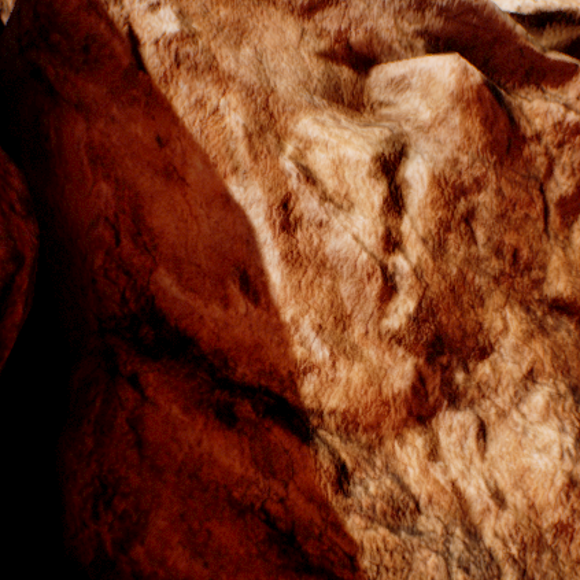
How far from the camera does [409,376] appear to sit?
5.46 metres

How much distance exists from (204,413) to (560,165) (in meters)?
5.95

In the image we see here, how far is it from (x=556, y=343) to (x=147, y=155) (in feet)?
19.6

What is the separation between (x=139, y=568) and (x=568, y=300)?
650 centimetres

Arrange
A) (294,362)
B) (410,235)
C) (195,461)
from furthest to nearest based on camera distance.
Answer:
(410,235)
(294,362)
(195,461)

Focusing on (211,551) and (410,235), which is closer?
(211,551)

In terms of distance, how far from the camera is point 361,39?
629cm

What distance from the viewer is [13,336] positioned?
3.58 meters

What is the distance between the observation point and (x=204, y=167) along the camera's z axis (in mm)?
5491

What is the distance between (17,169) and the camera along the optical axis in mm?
4280

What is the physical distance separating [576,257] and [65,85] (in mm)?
7036

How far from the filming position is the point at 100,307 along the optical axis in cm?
513

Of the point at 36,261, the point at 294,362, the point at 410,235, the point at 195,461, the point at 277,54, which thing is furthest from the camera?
the point at 277,54

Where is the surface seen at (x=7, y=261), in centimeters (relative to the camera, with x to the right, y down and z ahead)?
(-210, -20, 345)

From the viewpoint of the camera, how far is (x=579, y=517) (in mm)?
5452

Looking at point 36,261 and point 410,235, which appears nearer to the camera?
point 36,261

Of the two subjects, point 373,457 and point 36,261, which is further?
point 373,457

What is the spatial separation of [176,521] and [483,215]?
527 cm

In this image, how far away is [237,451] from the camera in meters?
4.65

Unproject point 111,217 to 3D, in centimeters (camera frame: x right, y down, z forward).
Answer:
(-198, -79, 513)

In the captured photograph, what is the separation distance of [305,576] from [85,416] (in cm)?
291

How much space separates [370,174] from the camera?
5722 mm

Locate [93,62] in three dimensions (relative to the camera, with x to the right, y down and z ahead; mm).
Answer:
(-2173, -2516, 5286)
